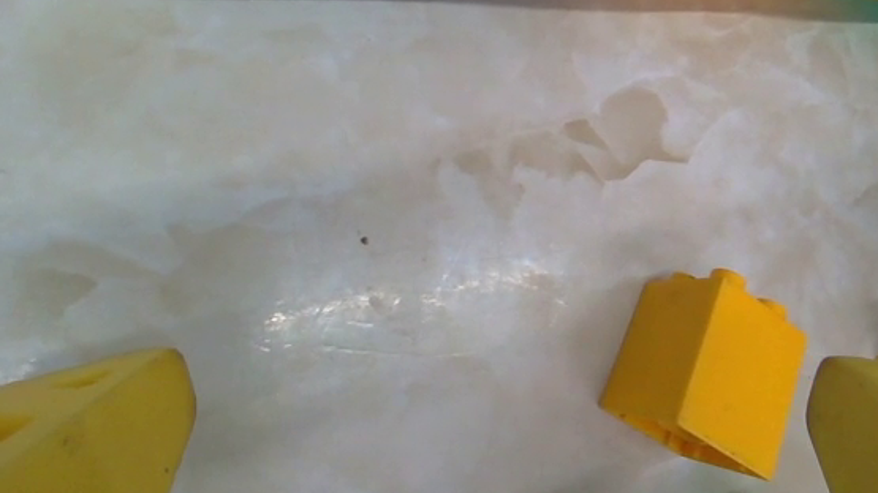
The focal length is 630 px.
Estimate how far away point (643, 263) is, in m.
0.18
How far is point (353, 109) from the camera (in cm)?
15.8
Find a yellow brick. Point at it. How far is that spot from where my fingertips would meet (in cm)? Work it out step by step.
Where the fingertips would meet: pixel (501, 385), depth ≈ 9.4 cm
Yellow brick: pixel (704, 372), depth ≈ 14.6 cm
Forward = object depth − fingertip depth = 14.6 − 9.4 = 5.2 cm
Right of the fingertips ≈ 4.9 cm
Down from the fingertips ≈ 1.6 cm
Straight-line distance = √(forward² + right² + down²) = √(5.2² + 4.9² + 1.6²) = 7.3 cm
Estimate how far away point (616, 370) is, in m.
0.17
